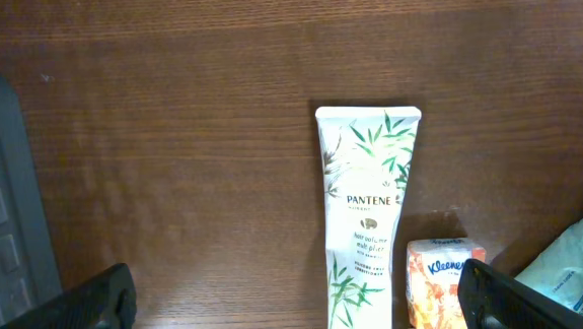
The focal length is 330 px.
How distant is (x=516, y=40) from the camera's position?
0.772 ft

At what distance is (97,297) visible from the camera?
3.11 inches

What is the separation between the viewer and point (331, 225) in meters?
0.252

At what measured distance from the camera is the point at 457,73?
0.799 ft

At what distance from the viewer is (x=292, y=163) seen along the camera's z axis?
268 millimetres

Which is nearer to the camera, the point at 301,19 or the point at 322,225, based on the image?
the point at 301,19

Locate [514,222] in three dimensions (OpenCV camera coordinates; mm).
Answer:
(179, 47, 258)

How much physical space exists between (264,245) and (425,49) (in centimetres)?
20.3

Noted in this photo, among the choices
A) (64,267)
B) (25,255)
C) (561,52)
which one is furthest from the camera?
(64,267)

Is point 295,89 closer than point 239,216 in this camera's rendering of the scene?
Yes

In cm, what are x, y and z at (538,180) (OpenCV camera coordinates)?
(19.4, 1.2, 25.0)

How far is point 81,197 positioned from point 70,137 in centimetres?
5.3

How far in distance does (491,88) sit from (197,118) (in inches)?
9.05

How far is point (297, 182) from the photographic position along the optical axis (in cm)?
27.1

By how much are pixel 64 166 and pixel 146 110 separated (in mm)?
93

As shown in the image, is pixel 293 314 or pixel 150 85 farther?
pixel 293 314

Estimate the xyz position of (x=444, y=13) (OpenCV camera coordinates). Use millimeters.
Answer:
(113, -111, 237)

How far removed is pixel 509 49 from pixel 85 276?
1.330ft

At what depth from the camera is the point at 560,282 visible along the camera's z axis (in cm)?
24.0

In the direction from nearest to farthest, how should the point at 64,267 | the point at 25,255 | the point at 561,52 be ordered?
the point at 561,52
the point at 25,255
the point at 64,267

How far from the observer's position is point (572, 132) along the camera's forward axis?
0.242 metres

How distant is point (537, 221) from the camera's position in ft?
0.839

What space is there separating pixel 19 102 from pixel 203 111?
0.162 meters
